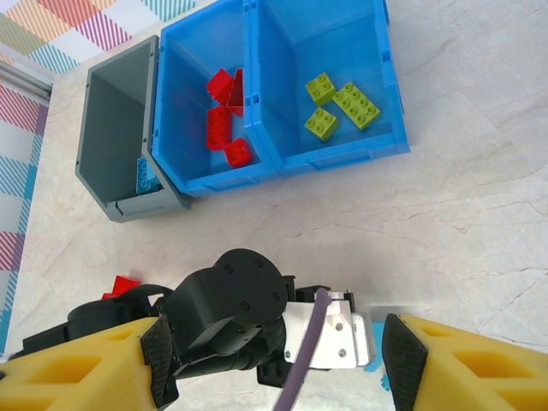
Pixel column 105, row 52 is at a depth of 0.758 m.
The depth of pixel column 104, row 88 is 0.561 m.
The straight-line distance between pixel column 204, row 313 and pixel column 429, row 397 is 0.152 m.
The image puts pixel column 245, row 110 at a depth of 0.380 m.
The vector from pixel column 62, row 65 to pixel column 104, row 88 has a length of 0.357 m.
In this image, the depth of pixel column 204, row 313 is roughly 0.199 m.
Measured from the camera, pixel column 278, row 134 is 0.401 m away.
